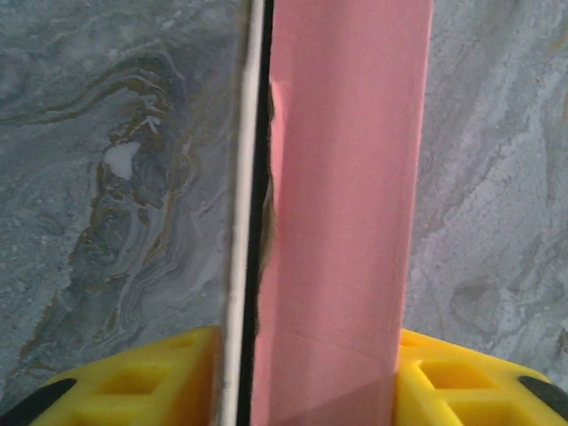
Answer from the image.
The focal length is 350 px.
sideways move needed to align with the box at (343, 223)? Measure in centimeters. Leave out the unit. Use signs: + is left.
-0.9
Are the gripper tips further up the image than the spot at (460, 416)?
yes
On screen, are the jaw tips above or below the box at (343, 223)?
below
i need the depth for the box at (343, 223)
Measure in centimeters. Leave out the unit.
6.4
